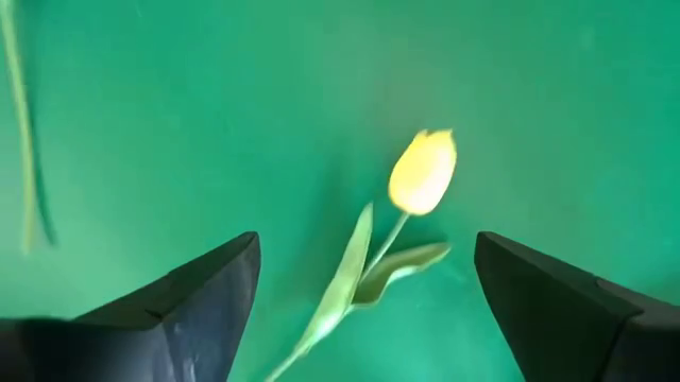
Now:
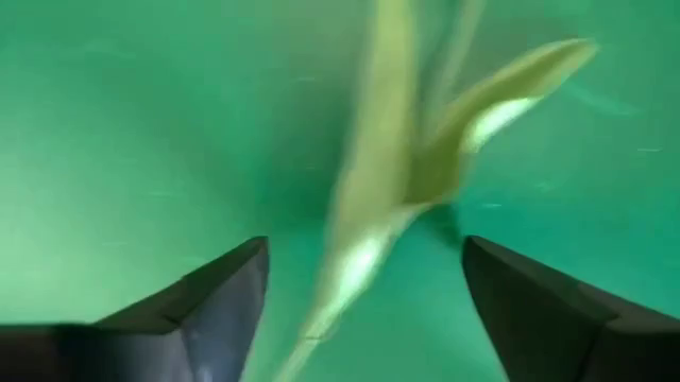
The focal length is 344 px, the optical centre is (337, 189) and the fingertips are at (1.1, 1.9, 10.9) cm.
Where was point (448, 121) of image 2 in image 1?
[380, 270]
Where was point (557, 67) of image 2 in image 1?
[435, 255]
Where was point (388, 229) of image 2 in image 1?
[342, 311]
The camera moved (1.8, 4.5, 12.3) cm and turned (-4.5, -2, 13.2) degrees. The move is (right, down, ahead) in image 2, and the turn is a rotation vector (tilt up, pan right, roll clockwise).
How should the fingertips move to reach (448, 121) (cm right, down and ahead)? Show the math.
Match in image 1: (380, 270)
Lens distortion: small
With the camera's turn undone = (380, 270) rotated by (4.5, 2, -13.2) degrees = (406, 229)
Parallax in y = 229 − 121 = 108 px
Pixels from centre = 229 − 189 = 40 px
Depth = (focal length × move down − pixels from centre × move ahead) ÷ parallax = (344 × 4.5 − 40 × 12.3) ÷ 108 = (1548 − 492) ÷ 108 = 1056 ÷ 108 = 9.8 cm
Right of the camera = (x − centre x) × depth ÷ focal length = (448 − 337) × 9.8 ÷ 344 = 3.2 cm
Down from the camera = (y − centre y) × depth ÷ focal length = (121 − 189) × 9.8 ÷ 344 = -1.9 cm
Offset = (right, down, depth) − fingertips = (3.2, -1.9, 9.8) − (1.1, 1.9, 10.9) = (2.1, -3.8, -1.1) cm
Between the fingers? no
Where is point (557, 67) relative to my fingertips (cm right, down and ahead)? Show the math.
Match in image 1: (435, 255)
Lens distortion: small
With the camera's turn undone = (435, 255) rotated by (4.5, 2, -13.2) degrees = (457, 203)
Parallax in y = 203 − 67 = 136 px
Pixels from centre = 203 − 189 = 14 px
Depth = (focal length × move down − pixels from centre × move ahead) ÷ parallax = (344 × 4.5 − 14 × 12.3) ÷ 136 = (1548 − 172.2) ÷ 136 = 1375.8 ÷ 136 = 10.1 cm
Right of the camera = (x − centre x) × depth ÷ focal length = (557 − 337) × 10.1 ÷ 344 = 6.5 cm
Down from the camera = (y − centre y) × depth ÷ focal length = (67 − 189) × 10.1 ÷ 344 = -3.6 cm
Offset = (right, down, depth) − fingertips = (6.5, -3.6, 10.1) − (1.1, 1.9, 10.9) = (5.4, -5.5, -0.8) cm
Between the fingers? no
